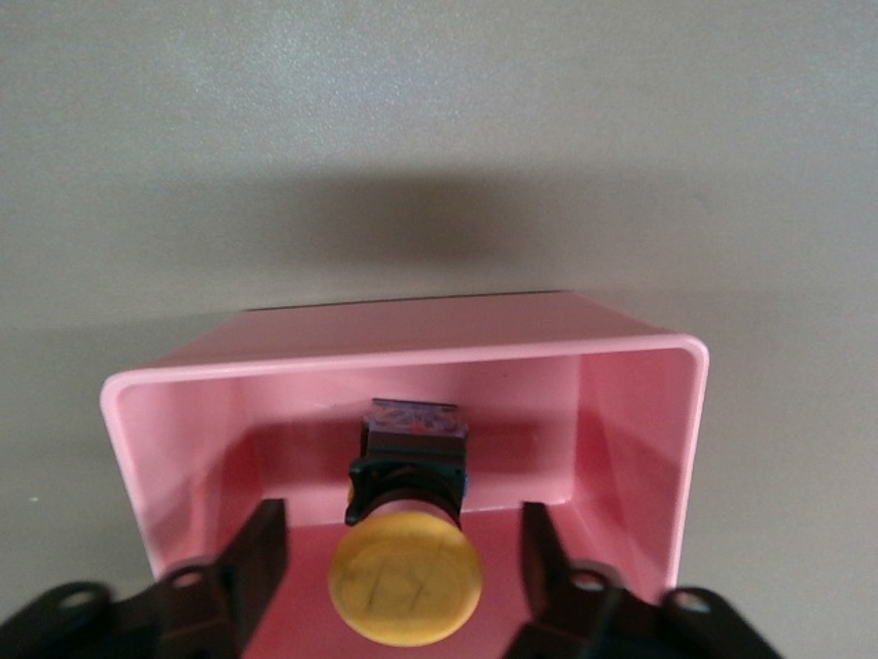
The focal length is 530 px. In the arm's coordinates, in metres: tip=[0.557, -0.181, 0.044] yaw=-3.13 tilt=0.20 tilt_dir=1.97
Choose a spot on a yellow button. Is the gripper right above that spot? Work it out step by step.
Yellow button: pixel (404, 570)
Going straight down, the gripper lands at: (407, 525)
Offset right in the picture ≈ -0.002 m
Offset up in the picture ≈ 0.012 m (measured parallel to the ground, though from here the point appears below the landing spot)
Picture right, in the arm's axes = (cos(yaw), sin(yaw)) = (cos(-3.13), sin(-3.13)) = (-1.000, -0.012)
Picture up, in the arm's axes = (-sin(yaw), cos(yaw)) = (0.012, -1.000)
Move = offset right * picture right + offset up * picture up = -0.002 * (-1.000, -0.012) + 0.012 * (0.012, -1.000) = (0.002, -0.012) m
New position = tip + move = (0.557, -0.181) + (0.002, -0.012) = (0.559, -0.193) m
Distance to move = sqrt(0.002^2 + (-0.012)^2) = 0.012 m
Lined up (within 0.02 m)? 0.012 < 0.02, so yes
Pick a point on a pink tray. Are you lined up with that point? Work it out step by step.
Pink tray: pixel (578, 397)
Going straight down, the gripper lands at: (407, 525)
Offset right in the picture ≈ 0.068 m
Offset up in the picture ≈ 0.019 m
Picture right, in the arm's axes = (cos(yaw), sin(yaw)) = (cos(-3.13), sin(-3.13)) = (-1.000, -0.012)
Picture up, in the arm's axes = (-sin(yaw), cos(yaw)) = (0.012, -1.000)
Move = offset right * picture right + offset up * picture up = 0.068 * (-1.000, -0.012) + 0.019 * (0.012, -1.000) = (-0.068, -0.020) m
New position = tip + move = (0.557, -0.181) + (-0.068, -0.020) = (0.489, -0.201) m
Distance to move = sqrt((-0.068)^2 + (-0.020)^2) = 0.071 m
Lined up (within 0.02 m)? 0.071 >= 0.02, so no
